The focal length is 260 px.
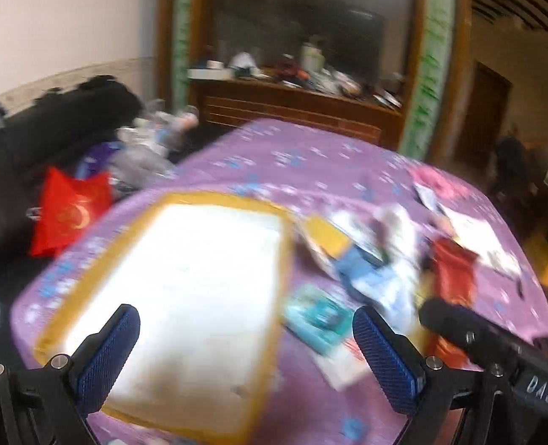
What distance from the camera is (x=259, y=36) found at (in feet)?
4.150

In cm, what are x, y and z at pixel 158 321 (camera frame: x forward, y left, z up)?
(21.9, 11.0, -9.6)

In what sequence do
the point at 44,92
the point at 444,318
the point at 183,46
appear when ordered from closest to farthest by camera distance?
the point at 444,318 < the point at 44,92 < the point at 183,46

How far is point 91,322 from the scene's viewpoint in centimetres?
19.4

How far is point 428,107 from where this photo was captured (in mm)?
1195

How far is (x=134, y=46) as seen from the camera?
1272 millimetres

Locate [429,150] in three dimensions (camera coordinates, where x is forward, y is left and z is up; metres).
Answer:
(1.310, -0.937, 0.431)

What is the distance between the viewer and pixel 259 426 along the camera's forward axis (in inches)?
6.21

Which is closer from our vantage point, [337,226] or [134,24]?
[337,226]

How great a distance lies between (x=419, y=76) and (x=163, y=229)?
1.379 metres

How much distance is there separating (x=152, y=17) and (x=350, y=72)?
1432 mm

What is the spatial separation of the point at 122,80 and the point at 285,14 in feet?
3.650

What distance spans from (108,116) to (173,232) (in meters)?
1.171

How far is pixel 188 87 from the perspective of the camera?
137.0cm

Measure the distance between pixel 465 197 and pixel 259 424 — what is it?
0.774 m

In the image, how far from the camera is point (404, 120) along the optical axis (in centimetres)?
116.5

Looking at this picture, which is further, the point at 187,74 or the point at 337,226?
the point at 187,74

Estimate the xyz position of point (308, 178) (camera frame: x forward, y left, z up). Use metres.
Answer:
(0.526, -0.072, 0.091)

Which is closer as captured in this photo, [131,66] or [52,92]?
[52,92]

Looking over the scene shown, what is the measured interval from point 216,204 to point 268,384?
0.794 ft

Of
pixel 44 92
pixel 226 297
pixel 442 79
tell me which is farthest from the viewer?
pixel 442 79

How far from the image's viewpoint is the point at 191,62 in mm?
1272

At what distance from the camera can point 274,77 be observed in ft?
4.174
